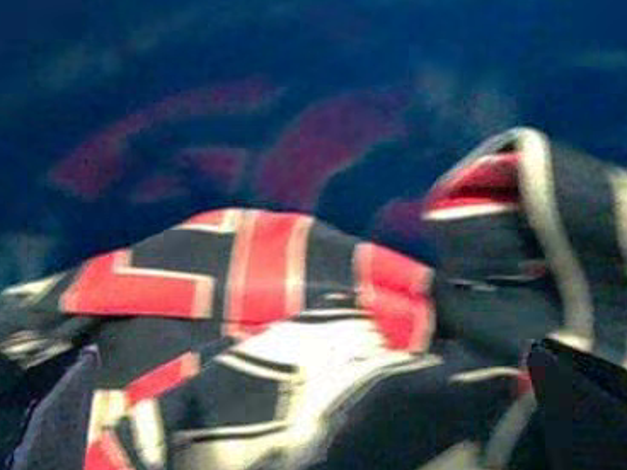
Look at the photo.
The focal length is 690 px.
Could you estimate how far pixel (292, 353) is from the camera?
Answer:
18.4 cm
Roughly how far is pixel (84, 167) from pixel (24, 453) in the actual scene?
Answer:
12.8 cm
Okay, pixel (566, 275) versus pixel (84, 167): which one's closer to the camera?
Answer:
pixel (566, 275)
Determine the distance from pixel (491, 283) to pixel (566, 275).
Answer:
2.3 cm
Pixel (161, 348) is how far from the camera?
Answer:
19.2 cm
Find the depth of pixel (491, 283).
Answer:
18.1 cm
